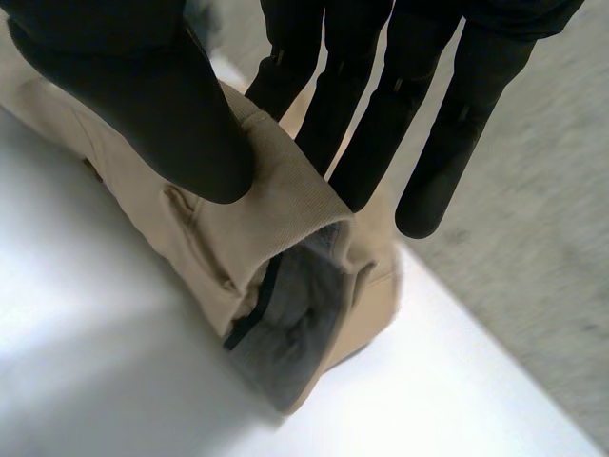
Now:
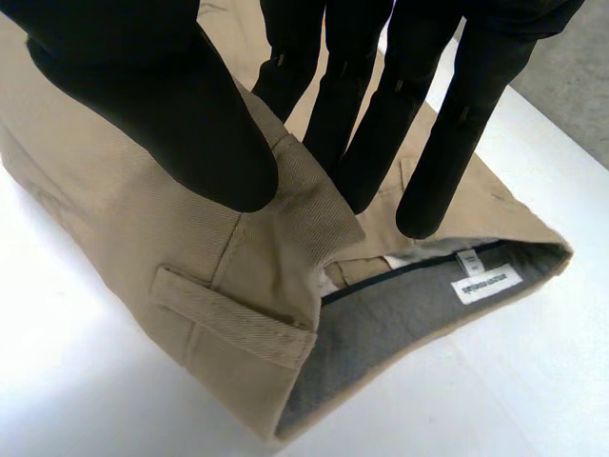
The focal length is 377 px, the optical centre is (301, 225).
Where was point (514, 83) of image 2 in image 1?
hidden
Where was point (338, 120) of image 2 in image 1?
moved
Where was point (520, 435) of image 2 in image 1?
out of view
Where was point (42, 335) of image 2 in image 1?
out of view
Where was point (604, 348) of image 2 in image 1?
out of view
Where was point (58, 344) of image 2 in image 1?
out of view
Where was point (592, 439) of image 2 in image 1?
out of view
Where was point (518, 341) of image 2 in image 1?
out of view
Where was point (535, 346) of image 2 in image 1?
out of view
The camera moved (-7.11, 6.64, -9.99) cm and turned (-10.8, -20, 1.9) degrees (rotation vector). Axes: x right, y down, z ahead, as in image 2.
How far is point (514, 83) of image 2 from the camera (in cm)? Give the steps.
Match in image 1: hidden, so can't triangulate
Depth by eye ≈ 65.0 cm
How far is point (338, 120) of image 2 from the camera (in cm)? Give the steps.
Match in image 1: it moved, so can't triangulate
Depth by eye ≈ 13.4 cm
